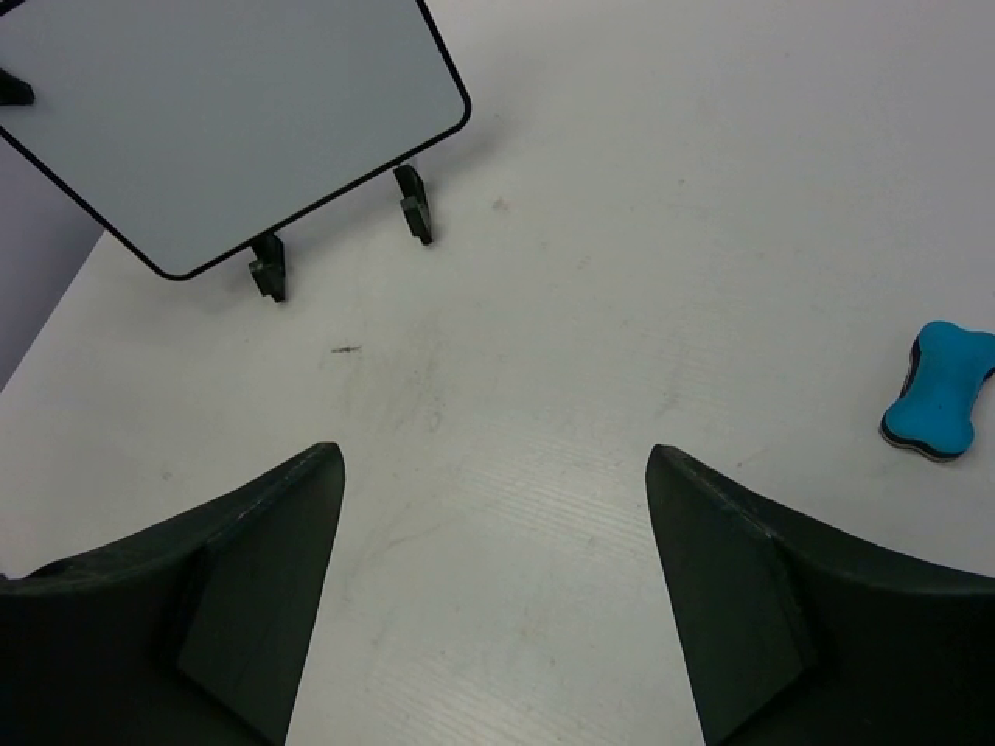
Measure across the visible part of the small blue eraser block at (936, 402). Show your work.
True size ≈ 6.9 cm
Endpoints: (920, 451), (961, 329)
Apparent size = sqrt((961 - 920)^2 + (451 - 329)^2) = 129 px
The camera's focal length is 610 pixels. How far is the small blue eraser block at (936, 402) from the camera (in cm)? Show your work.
Distance = focal length * true size / apparent size = 610 * 6.9 / 129 = 32.6 cm
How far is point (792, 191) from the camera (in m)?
0.408
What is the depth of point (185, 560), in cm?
7.8
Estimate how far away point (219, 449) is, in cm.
49.8
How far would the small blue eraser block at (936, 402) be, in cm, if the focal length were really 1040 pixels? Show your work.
Distance = focal length * true size / apparent size = 1040 * 6.9 / 129 = 55.6 cm
